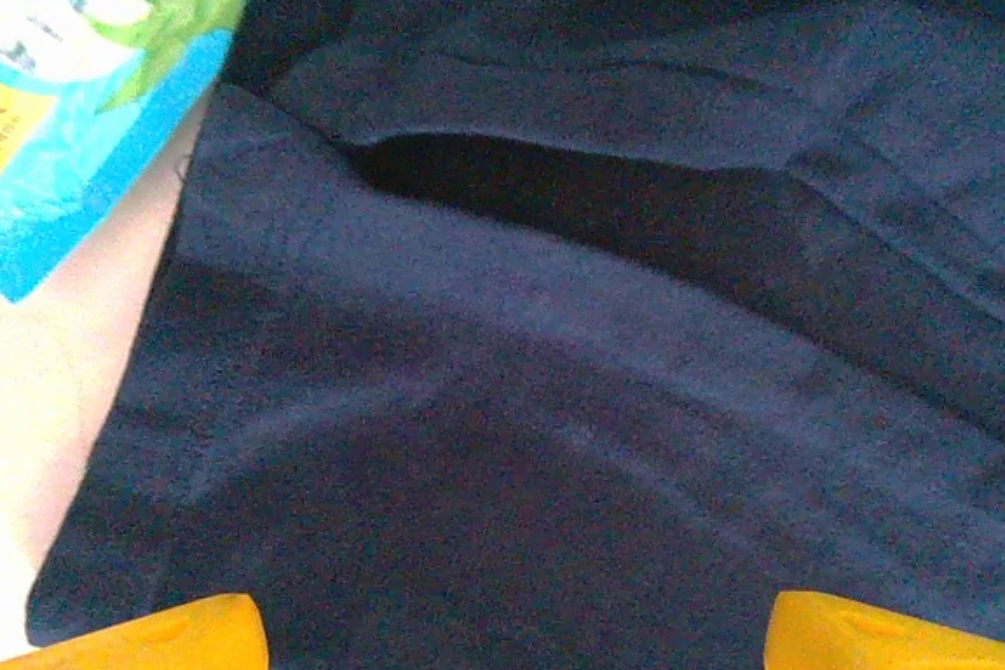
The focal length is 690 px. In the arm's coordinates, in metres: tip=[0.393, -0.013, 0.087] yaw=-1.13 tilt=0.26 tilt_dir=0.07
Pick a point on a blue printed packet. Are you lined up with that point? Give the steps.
Blue printed packet: pixel (49, 114)
Going straight down, the gripper lands at: (486, 467)
Error right in the picture: about -0.078 m
Error up in the picture: about 0.076 m
Picture right, in the arm's axes = (cos(yaw), sin(yaw)) = (cos(-1.13), sin(-1.13)) = (0.427, -0.904)
Picture up, in the arm's axes = (-sin(yaw), cos(yaw)) = (0.904, 0.427)
Move = error right * picture right + error up * picture up = -0.078 * (0.427, -0.904) + 0.076 * (0.904, 0.427) = (0.035, 0.103) m
Target = tip + move = (0.393, -0.013) + (0.035, 0.103) = (0.428, 0.090) m
Distance to move = sqrt(0.035^2 + 0.103^2) = 0.109 m
Lined up (within 0.02 m)? 0.109 >= 0.02, so no
